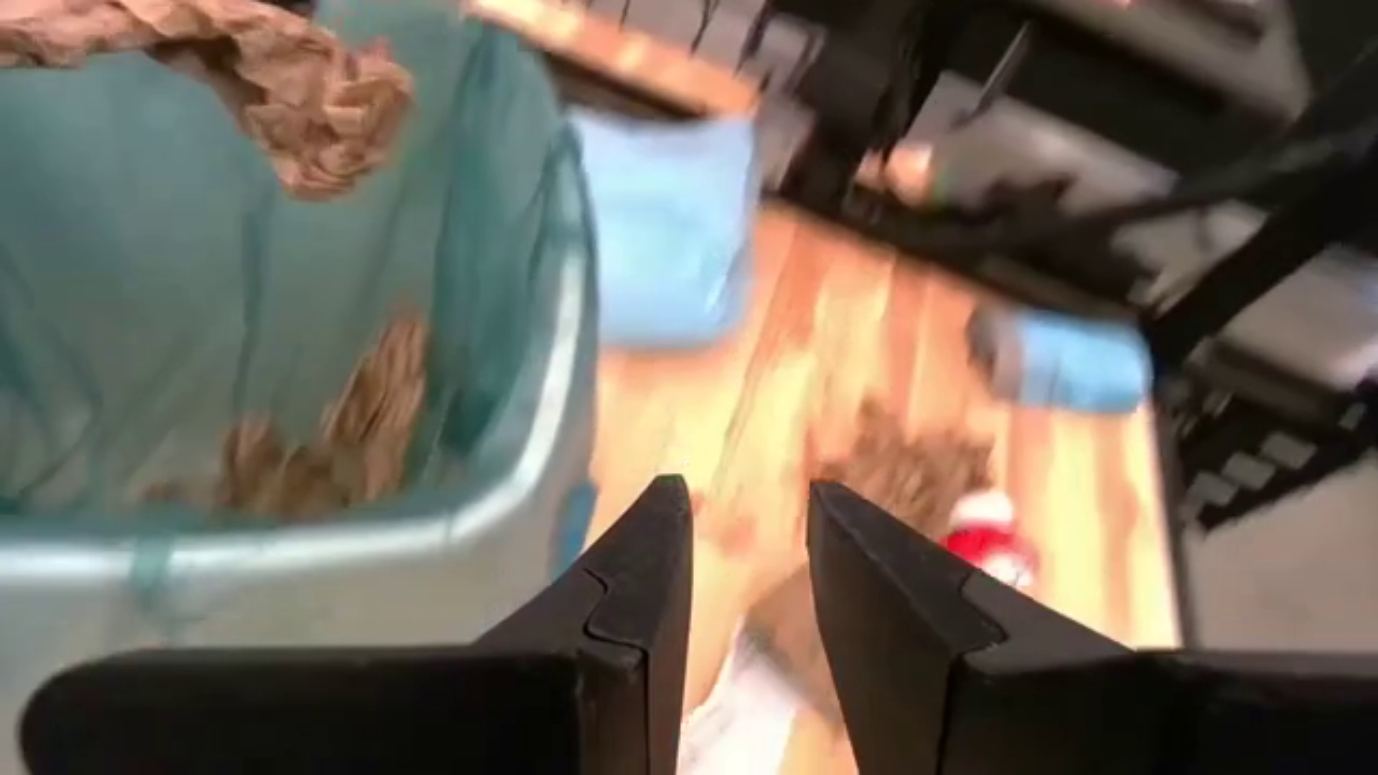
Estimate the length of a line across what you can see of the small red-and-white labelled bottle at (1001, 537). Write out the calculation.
Actual span ≈ 5.6 cm
Opposite edges: (954, 509), (1033, 556)
Span in the image = √((1033 - 954)² + (556 - 509)²) = 92 px
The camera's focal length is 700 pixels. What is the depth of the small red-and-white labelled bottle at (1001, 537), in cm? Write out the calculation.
Depth = focal length × actual span / span in the image = 700 × 5.6 / 92 = 42.6 cm
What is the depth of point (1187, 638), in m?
0.50
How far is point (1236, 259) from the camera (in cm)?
58.4
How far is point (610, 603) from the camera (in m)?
0.07
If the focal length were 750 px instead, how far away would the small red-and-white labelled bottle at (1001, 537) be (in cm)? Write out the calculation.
Depth = focal length × actual span / span in the image = 750 × 5.6 / 92 = 45.7 cm
